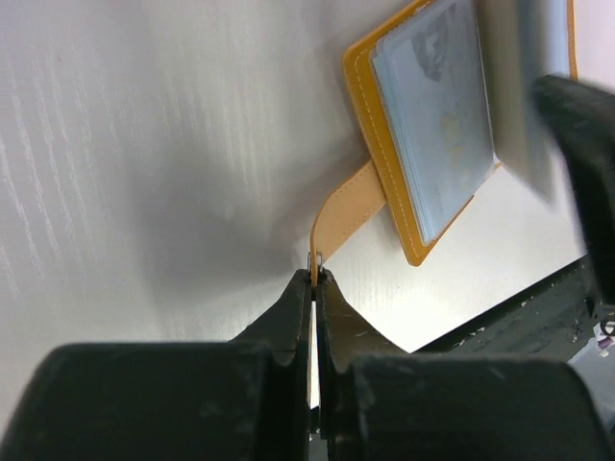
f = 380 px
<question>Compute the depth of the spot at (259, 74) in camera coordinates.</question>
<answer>0.120 m</answer>
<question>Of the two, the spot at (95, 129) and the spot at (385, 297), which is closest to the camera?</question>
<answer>The spot at (95, 129)</answer>
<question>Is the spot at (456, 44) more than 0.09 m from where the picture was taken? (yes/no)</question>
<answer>Yes</answer>
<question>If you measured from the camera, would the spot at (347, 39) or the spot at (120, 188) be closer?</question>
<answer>The spot at (120, 188)</answer>
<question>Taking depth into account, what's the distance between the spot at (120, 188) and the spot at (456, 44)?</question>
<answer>0.134 m</answer>
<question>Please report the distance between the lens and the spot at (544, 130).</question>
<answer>0.141 m</answer>
